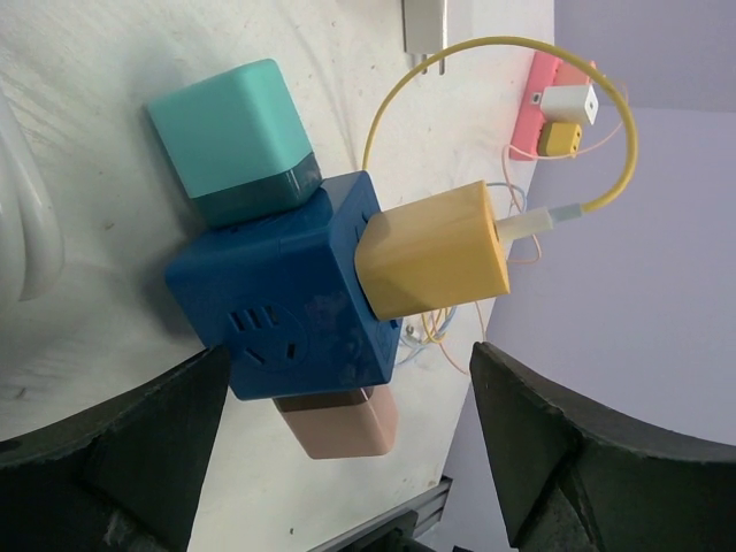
> What's the depth of the point at x=634, y=232 in this frame?
The camera is 75.1 cm from the point at x=634, y=232.
> Which one is more in the foreground, the point at x=146, y=506 or the point at x=717, y=159?
Closer: the point at x=146, y=506
> Guess how far the point at x=12, y=354 is from the lens.
I'd say 12.7 cm.
